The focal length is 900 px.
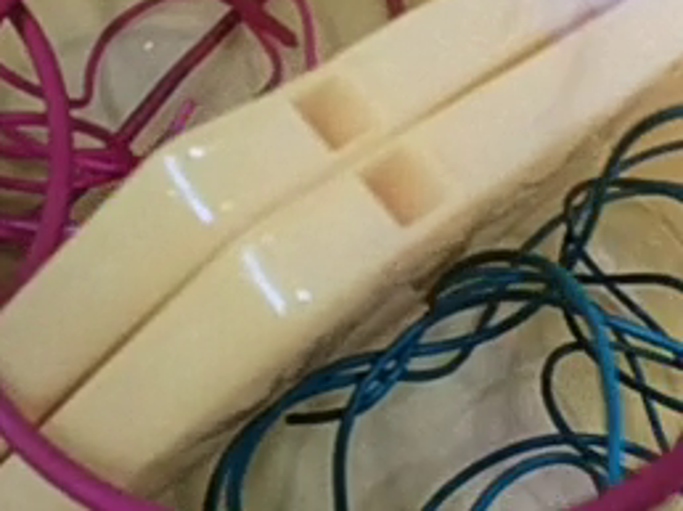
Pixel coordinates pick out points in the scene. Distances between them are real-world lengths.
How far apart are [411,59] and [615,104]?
2.7cm

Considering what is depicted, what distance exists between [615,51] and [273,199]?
0.164ft

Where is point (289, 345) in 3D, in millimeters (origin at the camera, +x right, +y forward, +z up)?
(-5, 80, -8)

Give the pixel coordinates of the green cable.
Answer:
(573, 427)

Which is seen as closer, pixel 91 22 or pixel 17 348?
pixel 17 348

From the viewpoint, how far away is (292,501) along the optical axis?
0.148 m

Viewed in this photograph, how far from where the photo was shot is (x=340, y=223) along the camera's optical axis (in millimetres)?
83

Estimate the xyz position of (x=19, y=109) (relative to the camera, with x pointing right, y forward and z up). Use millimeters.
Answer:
(-56, 151, 27)

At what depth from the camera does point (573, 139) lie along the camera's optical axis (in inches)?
3.89

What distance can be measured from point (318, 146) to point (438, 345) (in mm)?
88

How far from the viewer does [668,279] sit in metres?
0.192

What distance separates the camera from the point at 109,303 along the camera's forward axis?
82mm

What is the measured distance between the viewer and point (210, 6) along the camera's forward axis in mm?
185

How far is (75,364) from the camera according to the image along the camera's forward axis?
0.083 metres

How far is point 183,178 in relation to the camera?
0.265ft

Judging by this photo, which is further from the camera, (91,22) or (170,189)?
(91,22)

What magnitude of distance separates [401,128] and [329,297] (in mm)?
20
